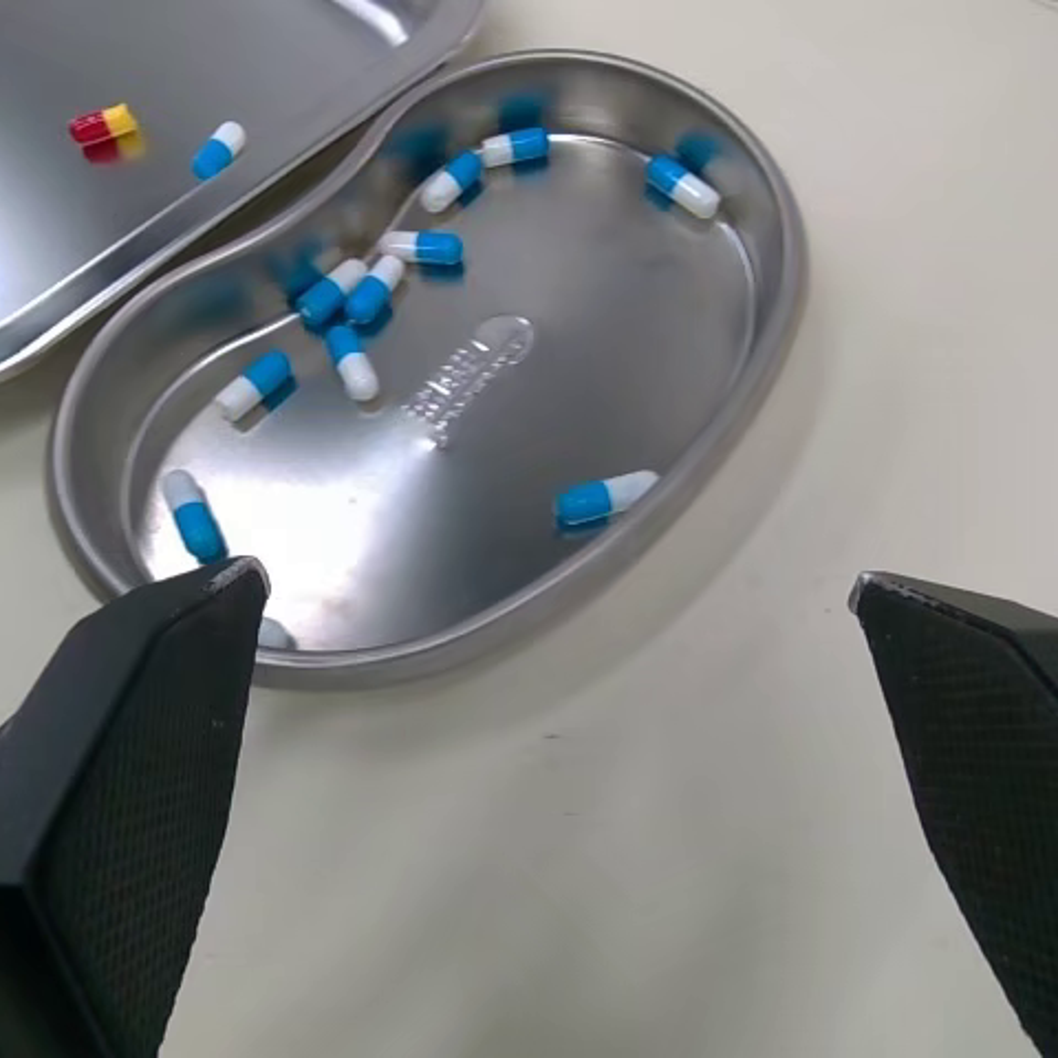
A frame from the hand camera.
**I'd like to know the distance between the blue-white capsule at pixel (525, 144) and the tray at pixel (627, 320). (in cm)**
5.9 cm

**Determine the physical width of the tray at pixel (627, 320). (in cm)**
15.2 cm

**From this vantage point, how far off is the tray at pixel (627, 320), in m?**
0.208 m

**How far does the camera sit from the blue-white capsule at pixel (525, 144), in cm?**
22.5 cm

